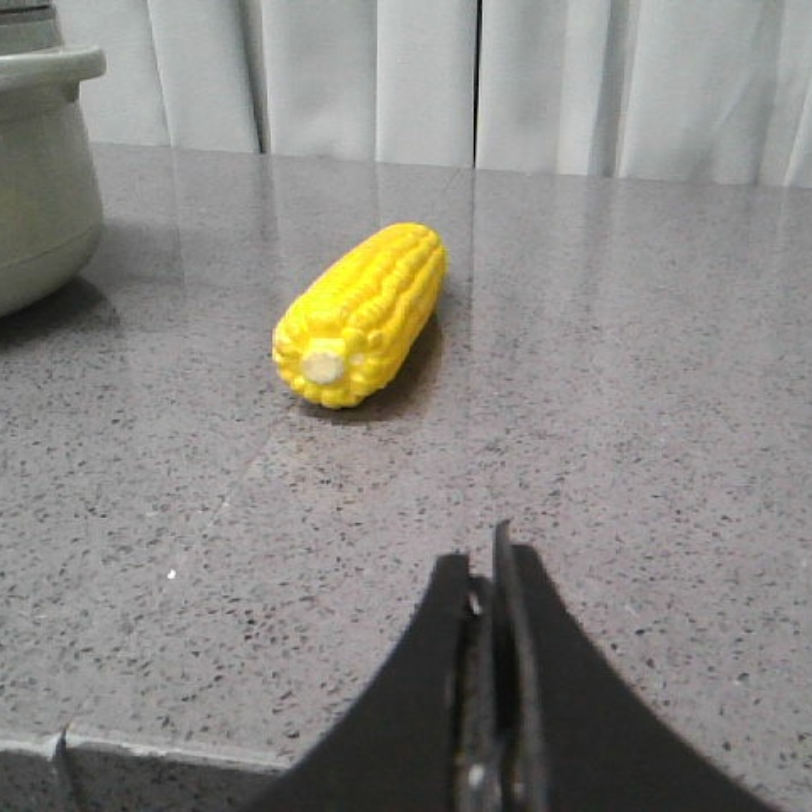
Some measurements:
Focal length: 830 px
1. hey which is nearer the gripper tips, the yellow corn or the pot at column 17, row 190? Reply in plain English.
Considering the yellow corn and the pot, the one nearest the gripper tips turns out to be the yellow corn.
